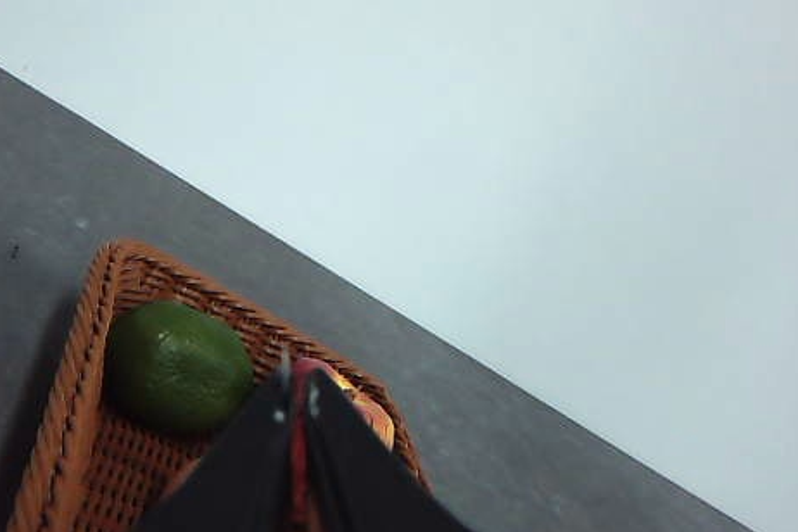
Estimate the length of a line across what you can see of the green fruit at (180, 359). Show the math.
True size ≈ 6.0 cm
Endpoints: (153, 430), (200, 311)
Apparent size = √((200 - 153)² + (430 - 311)²) = 128 px
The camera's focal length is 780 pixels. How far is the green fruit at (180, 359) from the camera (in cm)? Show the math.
Depth = focal length · true size / apparent size = 780 · 6.0 / 128 = 36.6 cm
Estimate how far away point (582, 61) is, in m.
0.764
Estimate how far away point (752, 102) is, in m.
0.802
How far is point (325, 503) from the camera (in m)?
0.093
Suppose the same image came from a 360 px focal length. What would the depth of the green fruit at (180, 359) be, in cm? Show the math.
Depth = focal length · true size / apparent size = 360 · 6.0 / 128 = 16.9 cm
